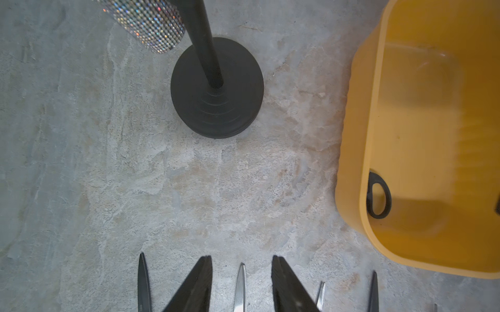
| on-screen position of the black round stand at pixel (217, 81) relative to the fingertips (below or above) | Above |
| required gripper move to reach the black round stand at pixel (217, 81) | Left by 1.1 in, then up by 2.9 in, then forward by 5.2 in |
